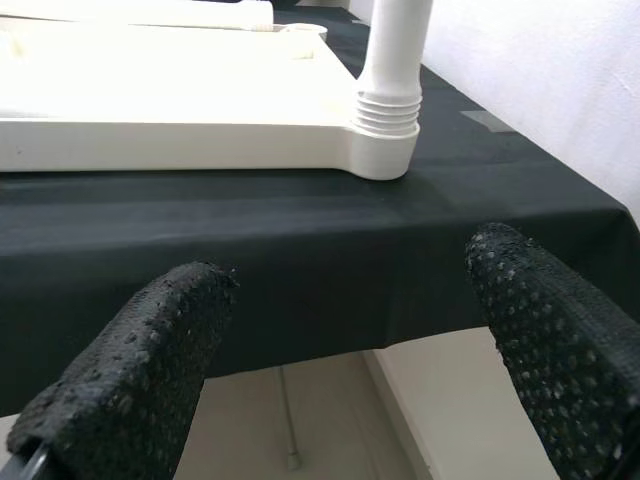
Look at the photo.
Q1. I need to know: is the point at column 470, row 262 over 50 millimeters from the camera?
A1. Yes

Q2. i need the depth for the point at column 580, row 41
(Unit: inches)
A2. Approximately 15.4 inches

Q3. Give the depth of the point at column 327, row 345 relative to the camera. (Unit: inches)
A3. Approximately 10.6 inches

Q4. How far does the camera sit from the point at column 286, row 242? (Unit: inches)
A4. Approximately 9.2 inches

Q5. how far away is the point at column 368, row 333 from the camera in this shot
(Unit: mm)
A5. Approximately 275 millimeters

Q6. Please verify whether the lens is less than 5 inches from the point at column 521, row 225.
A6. No

